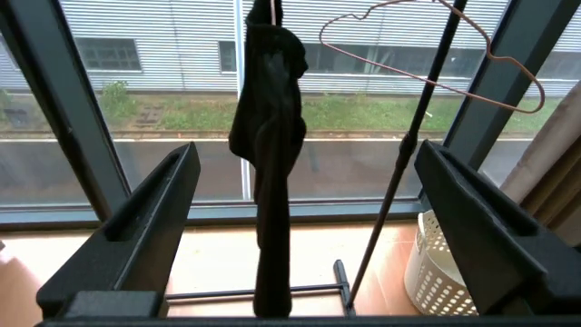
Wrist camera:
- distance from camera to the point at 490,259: 0.128 m.
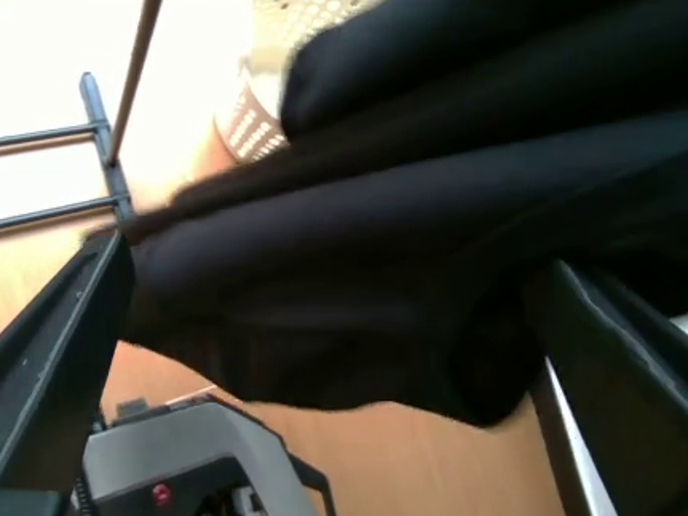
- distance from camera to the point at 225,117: 1.114 m.
